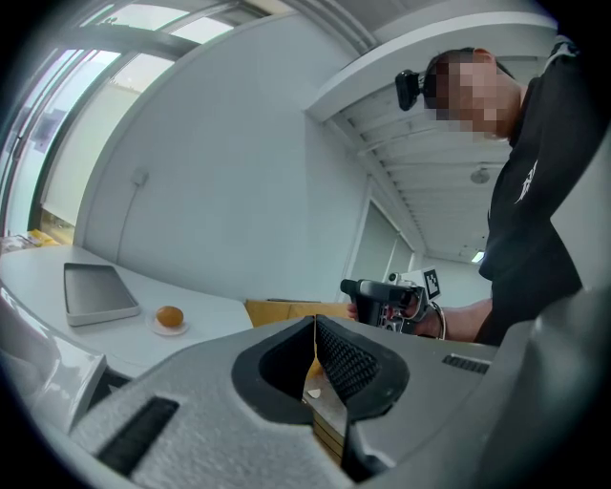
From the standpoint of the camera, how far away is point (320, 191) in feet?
4.35

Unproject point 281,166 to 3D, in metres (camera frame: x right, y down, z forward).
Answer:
(-0.215, -0.624, 1.055)

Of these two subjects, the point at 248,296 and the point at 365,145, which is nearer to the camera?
the point at 248,296

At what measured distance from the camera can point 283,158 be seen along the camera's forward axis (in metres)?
1.05

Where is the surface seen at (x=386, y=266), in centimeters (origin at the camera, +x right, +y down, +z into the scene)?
(157.7, 45.0, 269.1)

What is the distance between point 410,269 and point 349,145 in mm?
3709

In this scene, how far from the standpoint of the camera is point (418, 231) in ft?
9.90

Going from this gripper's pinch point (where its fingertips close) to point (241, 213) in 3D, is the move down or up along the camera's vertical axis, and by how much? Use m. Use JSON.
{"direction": "up", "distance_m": 0.268}

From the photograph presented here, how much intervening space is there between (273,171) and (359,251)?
1615 millimetres

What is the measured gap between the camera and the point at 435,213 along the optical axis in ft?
7.10

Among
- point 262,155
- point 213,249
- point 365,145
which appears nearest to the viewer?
point 213,249

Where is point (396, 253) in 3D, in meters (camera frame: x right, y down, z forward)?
(1.969, 0.197, 2.913)

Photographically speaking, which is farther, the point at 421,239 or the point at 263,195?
the point at 421,239

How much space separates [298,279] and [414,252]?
3.96m

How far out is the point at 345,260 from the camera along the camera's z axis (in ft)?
5.49

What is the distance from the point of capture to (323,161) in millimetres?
1301

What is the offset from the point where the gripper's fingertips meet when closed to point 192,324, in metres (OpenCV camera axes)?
(-0.457, 0.256, 0.317)

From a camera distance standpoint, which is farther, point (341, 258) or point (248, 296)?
point (341, 258)

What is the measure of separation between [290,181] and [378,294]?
1134 mm

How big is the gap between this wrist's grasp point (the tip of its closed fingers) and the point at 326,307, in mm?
1415

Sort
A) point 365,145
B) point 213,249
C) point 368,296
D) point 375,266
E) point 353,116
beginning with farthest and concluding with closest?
1. point 375,266
2. point 365,145
3. point 353,116
4. point 213,249
5. point 368,296

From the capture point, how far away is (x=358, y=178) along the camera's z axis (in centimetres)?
166.4

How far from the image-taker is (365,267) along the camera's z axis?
2.22 m

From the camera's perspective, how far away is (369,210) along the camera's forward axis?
2.12m

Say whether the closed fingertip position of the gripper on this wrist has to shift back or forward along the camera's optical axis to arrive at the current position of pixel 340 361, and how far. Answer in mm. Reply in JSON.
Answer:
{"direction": "back", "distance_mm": 38}

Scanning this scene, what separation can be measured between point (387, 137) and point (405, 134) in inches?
8.59

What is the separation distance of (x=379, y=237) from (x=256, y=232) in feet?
7.01
